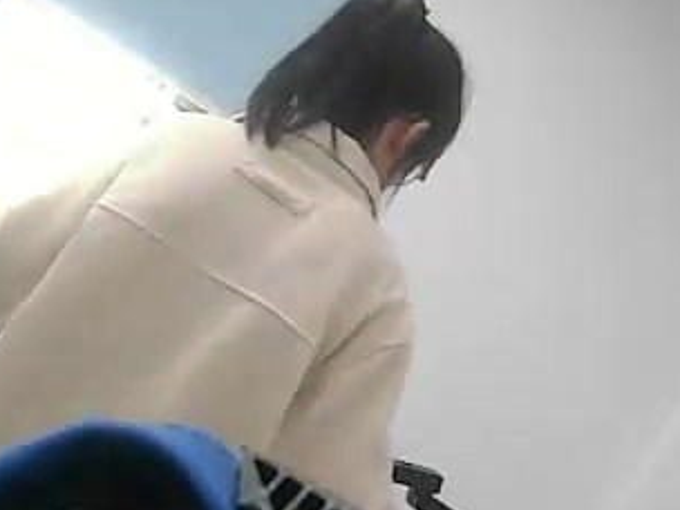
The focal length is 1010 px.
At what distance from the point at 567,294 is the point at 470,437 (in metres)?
0.329

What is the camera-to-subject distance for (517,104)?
2035mm

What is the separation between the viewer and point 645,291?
6.356ft

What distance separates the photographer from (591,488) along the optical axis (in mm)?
1866

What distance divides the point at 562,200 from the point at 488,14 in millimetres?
405

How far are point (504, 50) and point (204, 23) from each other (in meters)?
0.604

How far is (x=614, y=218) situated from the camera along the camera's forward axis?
1.975 metres

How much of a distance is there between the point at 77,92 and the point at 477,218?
96.9 cm

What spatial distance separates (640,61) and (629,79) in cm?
4.1

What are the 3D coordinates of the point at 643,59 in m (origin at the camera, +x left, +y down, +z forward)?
(-0.586, -0.378, 2.026)

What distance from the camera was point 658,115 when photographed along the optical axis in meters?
2.000

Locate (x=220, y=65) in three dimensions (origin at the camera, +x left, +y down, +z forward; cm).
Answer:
(24.2, -38.2, 205.7)

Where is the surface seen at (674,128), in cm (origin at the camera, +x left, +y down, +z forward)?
(-63.6, -24.0, 199.1)

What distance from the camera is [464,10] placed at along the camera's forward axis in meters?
2.078

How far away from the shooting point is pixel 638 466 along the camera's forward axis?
6.103 ft

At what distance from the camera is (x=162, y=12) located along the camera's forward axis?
81.81 inches

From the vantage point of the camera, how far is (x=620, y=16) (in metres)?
2.045

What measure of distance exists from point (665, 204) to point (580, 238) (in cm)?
16.7
